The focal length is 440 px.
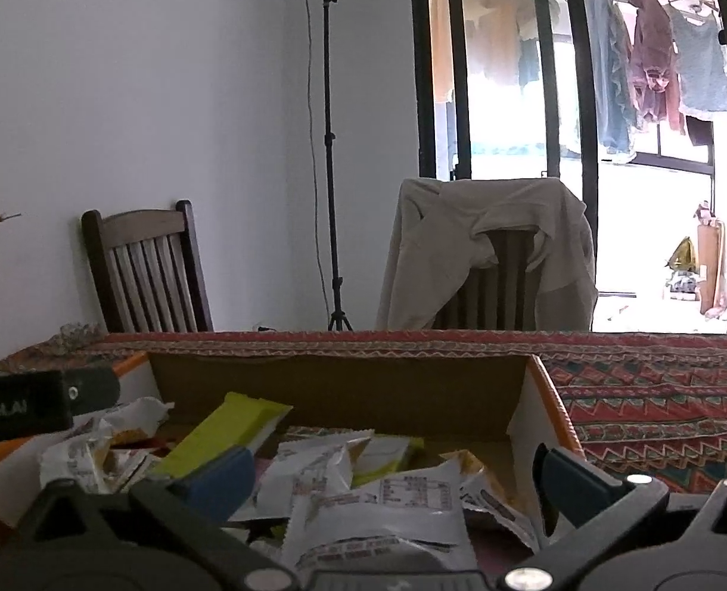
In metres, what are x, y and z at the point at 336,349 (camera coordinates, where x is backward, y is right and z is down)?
(-0.548, -0.034, 0.066)

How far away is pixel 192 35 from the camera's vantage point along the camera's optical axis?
1.13 metres

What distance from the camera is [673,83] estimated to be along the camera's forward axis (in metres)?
2.14

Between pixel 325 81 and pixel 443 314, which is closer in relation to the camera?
pixel 443 314

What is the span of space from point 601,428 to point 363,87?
5.917 ft

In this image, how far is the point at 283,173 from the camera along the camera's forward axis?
1897mm

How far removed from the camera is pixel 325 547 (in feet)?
0.46

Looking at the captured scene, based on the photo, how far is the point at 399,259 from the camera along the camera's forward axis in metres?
1.15

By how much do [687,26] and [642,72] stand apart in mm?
637

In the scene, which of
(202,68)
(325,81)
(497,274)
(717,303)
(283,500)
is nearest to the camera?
(283,500)

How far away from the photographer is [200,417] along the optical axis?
0.37 meters

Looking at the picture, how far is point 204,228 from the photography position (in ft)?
4.28

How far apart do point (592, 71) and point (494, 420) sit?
1.98 meters

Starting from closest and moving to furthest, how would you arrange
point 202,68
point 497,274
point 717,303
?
point 497,274 → point 202,68 → point 717,303

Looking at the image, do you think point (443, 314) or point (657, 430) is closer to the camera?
point (657, 430)

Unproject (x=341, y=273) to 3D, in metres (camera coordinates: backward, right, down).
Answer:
(-1.919, -0.097, -0.097)

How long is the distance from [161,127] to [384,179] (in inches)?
40.06

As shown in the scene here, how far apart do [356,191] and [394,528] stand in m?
1.80

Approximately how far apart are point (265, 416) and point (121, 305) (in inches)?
28.73

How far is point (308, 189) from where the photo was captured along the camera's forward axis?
1891 mm

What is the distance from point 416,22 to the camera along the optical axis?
1.73 meters

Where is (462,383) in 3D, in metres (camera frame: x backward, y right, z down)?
(-0.312, 0.071, 0.064)

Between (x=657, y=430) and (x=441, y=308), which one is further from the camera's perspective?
(x=441, y=308)
